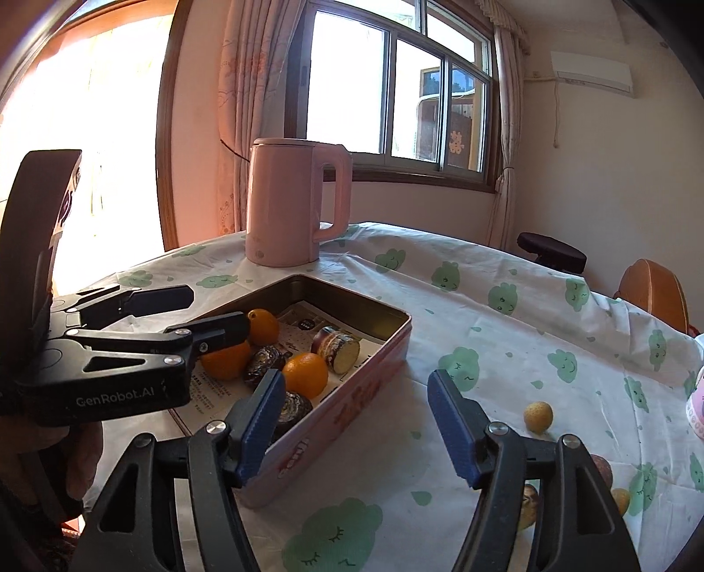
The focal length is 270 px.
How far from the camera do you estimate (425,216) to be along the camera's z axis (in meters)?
1.642

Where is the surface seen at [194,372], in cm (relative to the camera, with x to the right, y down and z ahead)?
(-14.8, 6.4, 21.2)

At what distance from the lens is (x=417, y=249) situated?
424 millimetres

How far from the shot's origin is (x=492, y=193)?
1950 millimetres

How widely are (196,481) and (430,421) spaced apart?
0.579ft

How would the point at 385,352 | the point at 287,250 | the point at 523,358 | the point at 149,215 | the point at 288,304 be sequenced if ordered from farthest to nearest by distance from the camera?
the point at 149,215 → the point at 287,250 → the point at 288,304 → the point at 523,358 → the point at 385,352

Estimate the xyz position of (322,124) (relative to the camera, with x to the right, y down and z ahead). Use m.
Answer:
(-0.159, -0.880, 1.113)

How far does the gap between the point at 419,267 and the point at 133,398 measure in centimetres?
40.1

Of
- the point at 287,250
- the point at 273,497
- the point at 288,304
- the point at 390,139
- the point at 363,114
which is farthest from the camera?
the point at 390,139

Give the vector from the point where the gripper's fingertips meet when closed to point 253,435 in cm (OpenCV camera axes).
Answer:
(-3.4, 0.7, -5.3)

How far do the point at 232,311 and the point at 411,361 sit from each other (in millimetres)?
180

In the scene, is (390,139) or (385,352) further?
(390,139)

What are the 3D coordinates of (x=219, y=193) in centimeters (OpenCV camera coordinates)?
(-52.2, -42.3, 88.9)

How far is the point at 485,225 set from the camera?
207.4 cm

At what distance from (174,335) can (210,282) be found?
319mm

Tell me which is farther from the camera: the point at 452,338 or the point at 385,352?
the point at 452,338

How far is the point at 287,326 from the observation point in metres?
0.290

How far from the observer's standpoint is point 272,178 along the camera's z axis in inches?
14.97

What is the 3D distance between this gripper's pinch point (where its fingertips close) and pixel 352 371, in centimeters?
10.7

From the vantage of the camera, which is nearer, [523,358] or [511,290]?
[523,358]

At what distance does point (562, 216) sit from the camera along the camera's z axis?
1.744 meters

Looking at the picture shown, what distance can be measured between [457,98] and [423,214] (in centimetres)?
104.3

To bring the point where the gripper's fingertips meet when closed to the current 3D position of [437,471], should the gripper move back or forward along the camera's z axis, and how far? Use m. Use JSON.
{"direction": "forward", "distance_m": 0.020}

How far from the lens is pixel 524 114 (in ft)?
5.332

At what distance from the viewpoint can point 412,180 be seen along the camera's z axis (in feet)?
4.741

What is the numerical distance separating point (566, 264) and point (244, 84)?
6.955ft

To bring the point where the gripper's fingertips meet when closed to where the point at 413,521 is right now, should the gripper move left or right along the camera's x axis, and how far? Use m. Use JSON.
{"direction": "right", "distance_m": 0.033}
